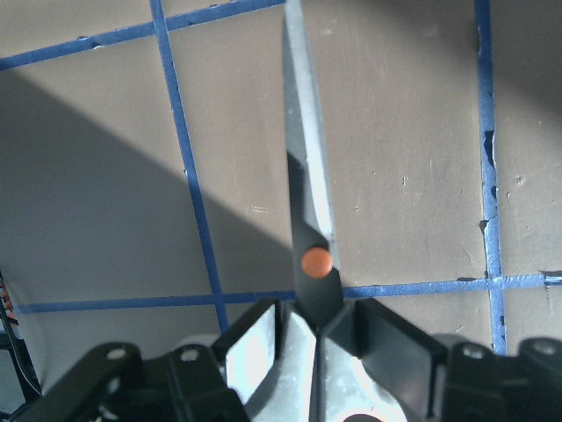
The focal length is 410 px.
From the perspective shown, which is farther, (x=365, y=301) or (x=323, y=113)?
(x=323, y=113)

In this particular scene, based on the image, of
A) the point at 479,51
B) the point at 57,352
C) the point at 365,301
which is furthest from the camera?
the point at 57,352

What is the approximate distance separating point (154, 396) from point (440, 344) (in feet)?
0.241

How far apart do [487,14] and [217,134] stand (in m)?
0.217

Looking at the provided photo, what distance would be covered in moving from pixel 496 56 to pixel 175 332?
35.8 cm

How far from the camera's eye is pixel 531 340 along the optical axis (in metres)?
0.106

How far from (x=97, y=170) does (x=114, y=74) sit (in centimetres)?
8.7

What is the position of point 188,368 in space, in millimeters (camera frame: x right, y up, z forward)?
(-23, -37, 96)

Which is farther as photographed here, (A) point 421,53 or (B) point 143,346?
(B) point 143,346

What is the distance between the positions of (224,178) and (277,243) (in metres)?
0.071

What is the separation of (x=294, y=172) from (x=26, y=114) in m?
0.345

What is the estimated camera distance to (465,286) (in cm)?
33.0

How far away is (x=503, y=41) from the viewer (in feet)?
0.926

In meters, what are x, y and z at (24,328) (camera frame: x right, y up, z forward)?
(-0.281, -0.126, 0.434)

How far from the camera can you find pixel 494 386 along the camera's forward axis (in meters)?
0.087

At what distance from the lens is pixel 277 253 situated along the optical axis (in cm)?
35.5

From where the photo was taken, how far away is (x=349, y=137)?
1.046 ft

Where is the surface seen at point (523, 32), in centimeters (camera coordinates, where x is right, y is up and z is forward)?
(16.1, 12.1, 27.8)

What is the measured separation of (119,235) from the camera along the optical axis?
15.08 inches

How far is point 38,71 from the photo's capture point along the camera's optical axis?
14.11 inches

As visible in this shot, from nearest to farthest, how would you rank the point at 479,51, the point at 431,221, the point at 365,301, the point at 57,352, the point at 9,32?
the point at 365,301 → the point at 479,51 → the point at 431,221 → the point at 9,32 → the point at 57,352

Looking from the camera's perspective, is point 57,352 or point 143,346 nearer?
point 143,346

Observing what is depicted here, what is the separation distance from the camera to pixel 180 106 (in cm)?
34.1
